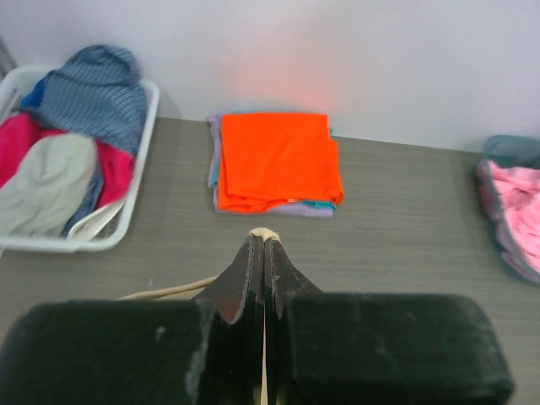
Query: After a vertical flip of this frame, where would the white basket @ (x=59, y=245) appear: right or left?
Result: left
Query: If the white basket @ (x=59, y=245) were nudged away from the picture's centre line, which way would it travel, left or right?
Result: left
